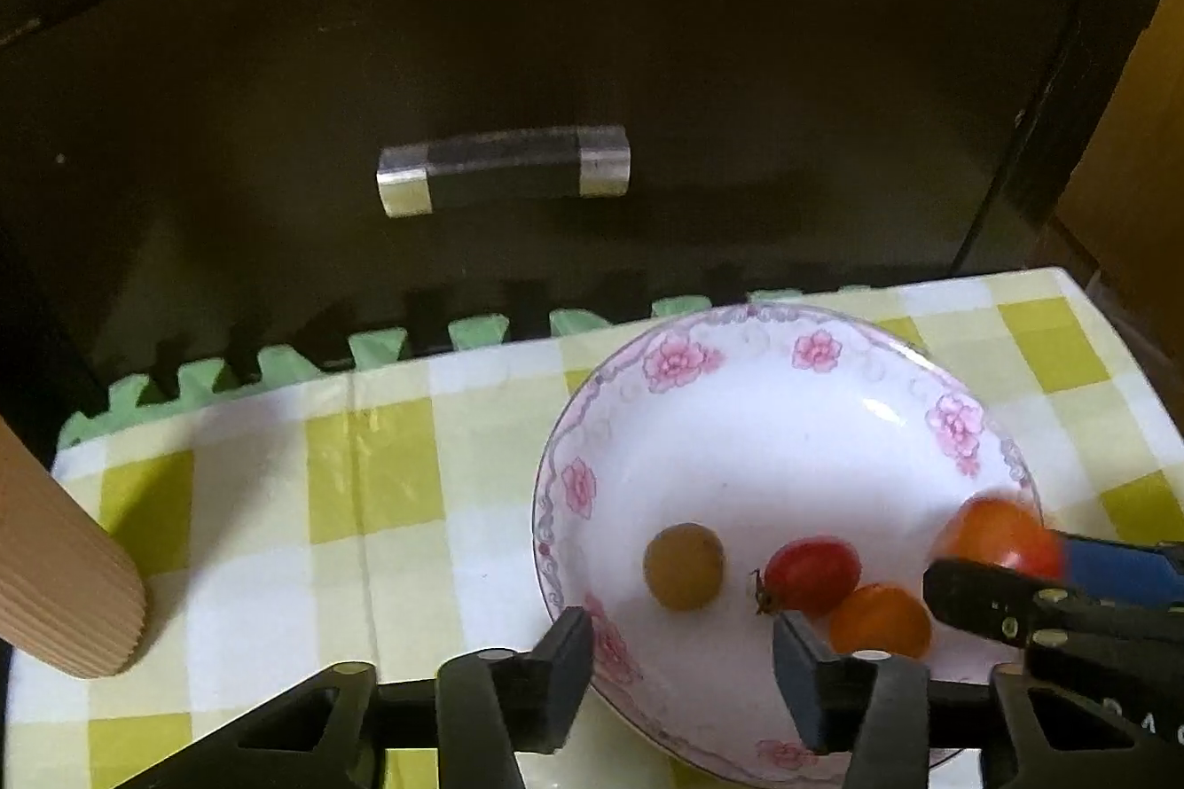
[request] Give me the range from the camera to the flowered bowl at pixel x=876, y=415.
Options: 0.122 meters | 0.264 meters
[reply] 0.264 meters
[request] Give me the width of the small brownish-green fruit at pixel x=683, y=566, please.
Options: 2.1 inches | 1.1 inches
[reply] 1.1 inches
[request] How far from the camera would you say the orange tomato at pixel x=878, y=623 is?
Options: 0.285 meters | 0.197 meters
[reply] 0.197 meters
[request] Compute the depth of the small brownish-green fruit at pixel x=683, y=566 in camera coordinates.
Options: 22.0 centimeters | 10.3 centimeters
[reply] 22.0 centimeters
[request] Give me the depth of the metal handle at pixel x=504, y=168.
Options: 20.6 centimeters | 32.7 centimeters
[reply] 20.6 centimeters
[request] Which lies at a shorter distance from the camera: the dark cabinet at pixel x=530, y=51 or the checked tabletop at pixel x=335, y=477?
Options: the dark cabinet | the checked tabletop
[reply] the dark cabinet
